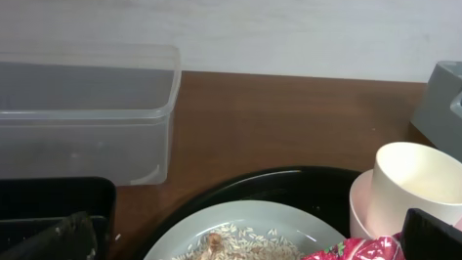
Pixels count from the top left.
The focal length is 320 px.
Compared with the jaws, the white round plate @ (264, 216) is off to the right.
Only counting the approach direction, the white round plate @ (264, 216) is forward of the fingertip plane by 6.2 inches.
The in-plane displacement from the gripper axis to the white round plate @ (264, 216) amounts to 0.5 inches right and 5.8 inches down.
